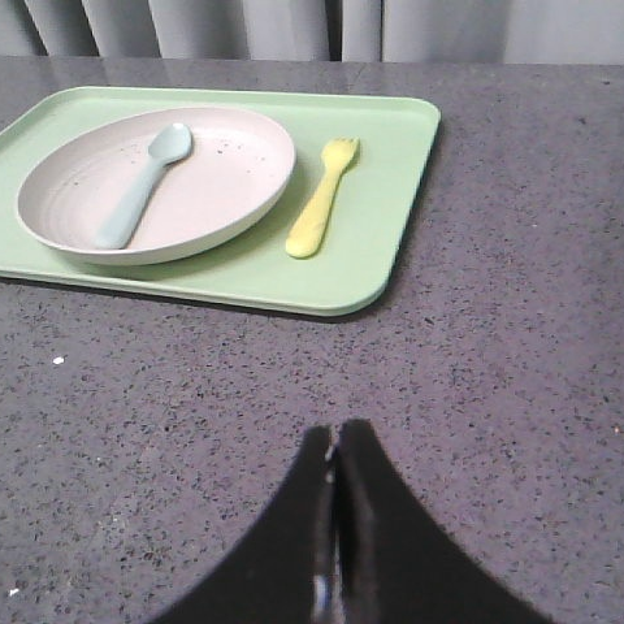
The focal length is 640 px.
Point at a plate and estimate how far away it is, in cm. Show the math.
Location: (216, 194)
Endpoints: (17, 218), (294, 156)
Size in the image = √((294 − 17)² + (218 − 156)²) = 284 px
Actual size ≈ 19.1 cm
Depth = focal length × actual size / size in the image = 640 × 19.1 / 284 = 43.0 cm
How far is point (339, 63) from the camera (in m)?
0.65
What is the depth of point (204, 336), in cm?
37.0
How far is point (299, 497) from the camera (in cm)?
8.7
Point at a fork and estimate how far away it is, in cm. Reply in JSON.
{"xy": [306, 234], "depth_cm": 42.1}
